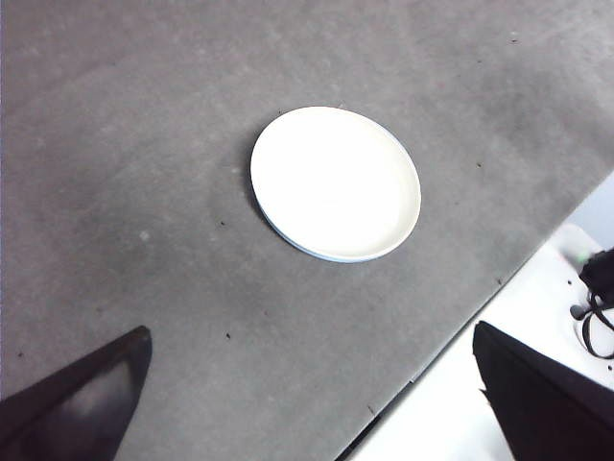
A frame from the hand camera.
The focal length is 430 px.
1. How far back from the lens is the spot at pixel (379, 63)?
roughly 62.2 cm
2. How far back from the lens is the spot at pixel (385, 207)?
roughly 51.5 cm
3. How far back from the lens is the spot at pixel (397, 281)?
roughly 49.6 cm
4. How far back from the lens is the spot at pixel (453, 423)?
roughly 44.8 cm
